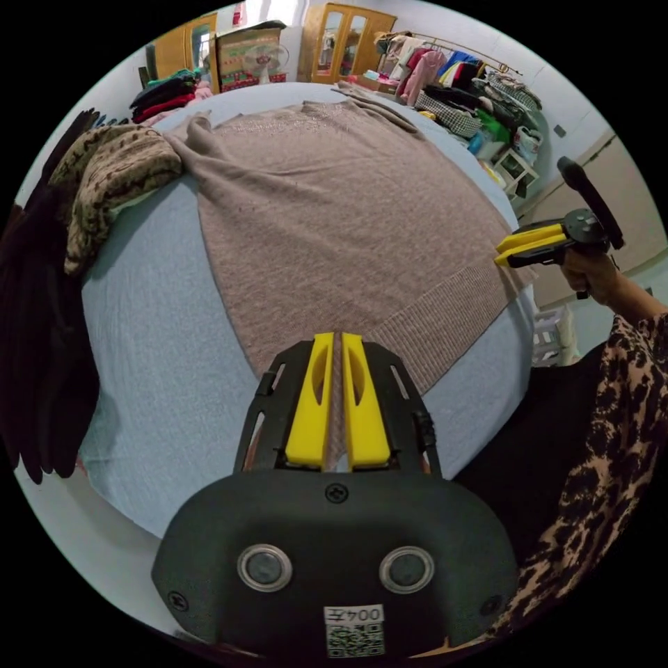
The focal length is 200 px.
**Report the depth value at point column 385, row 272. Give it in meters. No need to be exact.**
Around 0.30m.

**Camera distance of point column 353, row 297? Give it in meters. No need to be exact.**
Around 0.28m.

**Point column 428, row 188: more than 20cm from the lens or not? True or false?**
True.

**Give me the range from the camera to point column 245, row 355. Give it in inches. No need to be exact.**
Around 9in.

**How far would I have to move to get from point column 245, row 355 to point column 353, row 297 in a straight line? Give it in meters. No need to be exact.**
Around 0.17m.

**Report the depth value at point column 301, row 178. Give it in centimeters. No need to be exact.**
Around 33cm.

